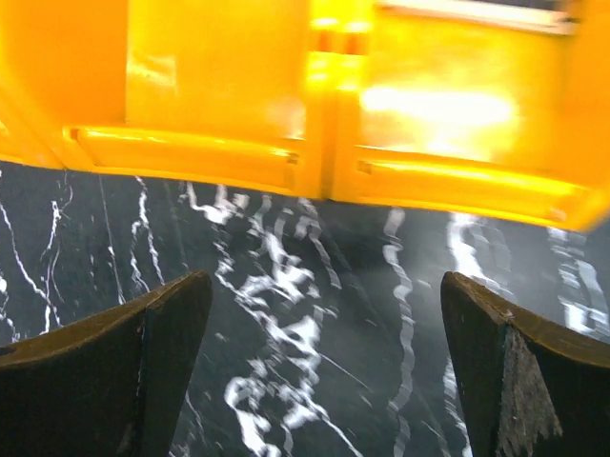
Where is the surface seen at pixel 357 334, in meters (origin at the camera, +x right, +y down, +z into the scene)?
(0.030, 0.060, 0.232)

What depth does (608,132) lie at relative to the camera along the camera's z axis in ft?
0.506

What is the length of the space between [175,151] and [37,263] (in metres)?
0.128

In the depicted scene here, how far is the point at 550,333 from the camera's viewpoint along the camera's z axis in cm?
8.2

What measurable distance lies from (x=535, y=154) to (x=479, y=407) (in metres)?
0.145

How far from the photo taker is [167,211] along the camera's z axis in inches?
9.14

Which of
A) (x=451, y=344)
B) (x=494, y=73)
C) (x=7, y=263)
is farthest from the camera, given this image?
(x=7, y=263)

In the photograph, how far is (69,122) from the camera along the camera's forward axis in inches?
6.63

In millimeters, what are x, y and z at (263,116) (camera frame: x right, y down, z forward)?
(-20, -56, 210)

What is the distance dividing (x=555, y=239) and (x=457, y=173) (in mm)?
89

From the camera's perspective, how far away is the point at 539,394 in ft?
0.237

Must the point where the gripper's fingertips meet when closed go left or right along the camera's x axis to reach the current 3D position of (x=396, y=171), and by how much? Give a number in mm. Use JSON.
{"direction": "right", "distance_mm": 31}

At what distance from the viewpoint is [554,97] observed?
0.637 feet

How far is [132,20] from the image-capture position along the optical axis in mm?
205

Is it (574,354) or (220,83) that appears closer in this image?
(574,354)

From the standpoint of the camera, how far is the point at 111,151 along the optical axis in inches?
7.05

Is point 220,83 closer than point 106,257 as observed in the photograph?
Yes

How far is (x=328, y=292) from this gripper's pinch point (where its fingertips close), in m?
0.082

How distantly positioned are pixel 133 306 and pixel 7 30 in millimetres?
103

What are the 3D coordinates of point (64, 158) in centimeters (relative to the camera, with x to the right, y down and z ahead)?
(-9.7, -2.8, 17.7)

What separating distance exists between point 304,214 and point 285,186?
0.039 meters

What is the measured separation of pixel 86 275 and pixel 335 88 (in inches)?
7.26

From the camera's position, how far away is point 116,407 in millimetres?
91

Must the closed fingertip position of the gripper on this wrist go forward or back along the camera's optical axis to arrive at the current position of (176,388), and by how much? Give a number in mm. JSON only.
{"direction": "back", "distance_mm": 27}

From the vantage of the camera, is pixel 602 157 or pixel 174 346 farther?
pixel 602 157

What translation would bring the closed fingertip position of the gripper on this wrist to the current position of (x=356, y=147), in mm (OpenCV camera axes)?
(14, -51, 10)

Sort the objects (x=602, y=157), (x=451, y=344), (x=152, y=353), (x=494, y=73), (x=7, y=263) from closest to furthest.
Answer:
(x=152, y=353), (x=451, y=344), (x=602, y=157), (x=494, y=73), (x=7, y=263)
